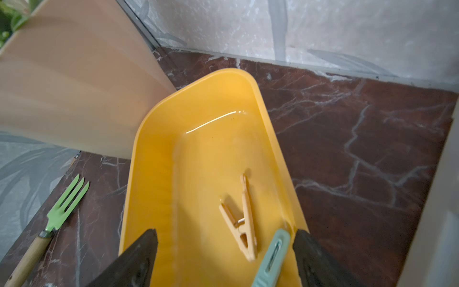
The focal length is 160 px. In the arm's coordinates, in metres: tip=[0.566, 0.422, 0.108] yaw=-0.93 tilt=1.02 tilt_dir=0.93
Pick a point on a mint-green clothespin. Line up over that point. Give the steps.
Mint-green clothespin: at (273, 256)
Spot straight below the gripper: (257, 237)
Offset right in the picture ~ 0.014 m
Offset up in the picture ~ -0.013 m
Picture right, in the arm's axes = (cos(yaw), sin(yaw)) = (cos(-0.93), sin(-0.93)) = (0.598, -0.802)
Picture up, in the arm's axes = (-sin(yaw), cos(yaw)) = (0.802, 0.598)
Move = offset right * picture right + offset up * picture up = 0.014 * (0.598, -0.802) + (-0.013) * (0.802, 0.598) = (-0.002, -0.019) m
New position = tip + move = (0.566, 0.422) + (-0.002, -0.019) = (0.564, 0.403) m
Length of the move = sqrt((-0.002)**2 + (-0.019)**2) = 0.019 m
Already lined up (within 0.02 m)? 0.019 < 0.02, so yes
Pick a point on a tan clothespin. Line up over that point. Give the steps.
Tan clothespin: at (248, 218)
Spot straight below the gripper: (257, 237)
Offset right in the picture ~ -0.006 m
Offset up in the picture ~ 0.016 m
Picture right, in the arm's axes = (cos(yaw), sin(yaw)) = (cos(-0.93), sin(-0.93)) = (0.598, -0.802)
Picture up, in the arm's axes = (-sin(yaw), cos(yaw)) = (0.802, 0.598)
Move = offset right * picture right + offset up * picture up = -0.006 * (0.598, -0.802) + 0.016 * (0.802, 0.598) = (0.009, 0.014) m
New position = tip + move = (0.566, 0.422) + (0.009, 0.014) = (0.575, 0.436) m
Length of the move = sqrt(0.009**2 + 0.014**2) = 0.017 m
Already lined up (within 0.02 m)? 0.017 < 0.02, so yes
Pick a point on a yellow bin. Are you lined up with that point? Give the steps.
Yellow bin: at (204, 149)
Spot straight below the gripper: (257, 237)
Offset right in the picture ~ -0.069 m
Offset up in the picture ~ 0.104 m
Picture right, in the arm's axes = (cos(yaw), sin(yaw)) = (cos(-0.93), sin(-0.93)) = (0.598, -0.802)
Picture up, in the arm's axes = (-sin(yaw), cos(yaw)) = (0.802, 0.598)
Move = offset right * picture right + offset up * picture up = -0.069 * (0.598, -0.802) + 0.104 * (0.802, 0.598) = (0.042, 0.118) m
New position = tip + move = (0.566, 0.422) + (0.042, 0.118) = (0.608, 0.540) m
Length of the move = sqrt(0.042**2 + 0.118**2) = 0.125 m
Lined up (within 0.02 m)? 0.125 >= 0.02, so no
